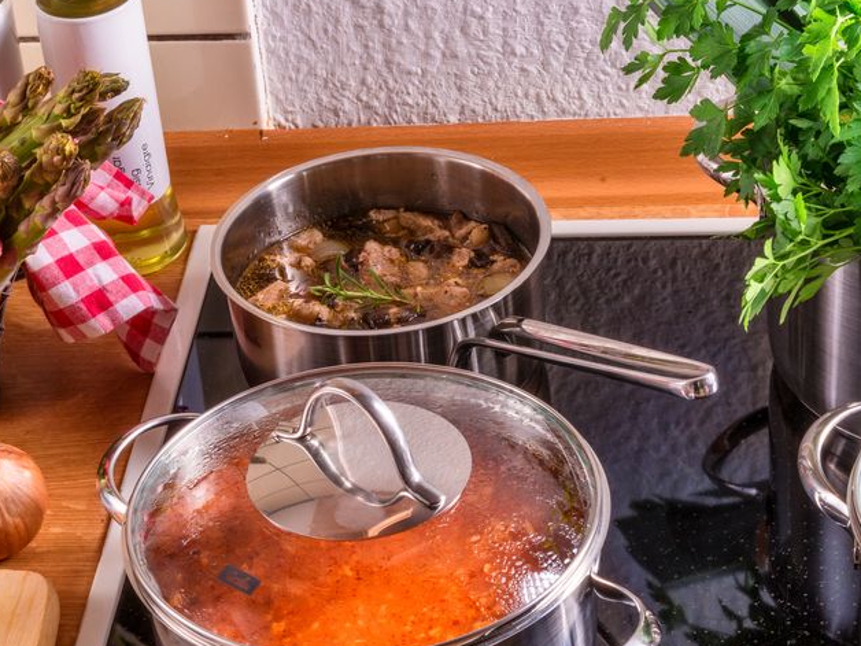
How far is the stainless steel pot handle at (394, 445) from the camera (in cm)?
89.0
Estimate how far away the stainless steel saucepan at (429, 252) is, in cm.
114.6
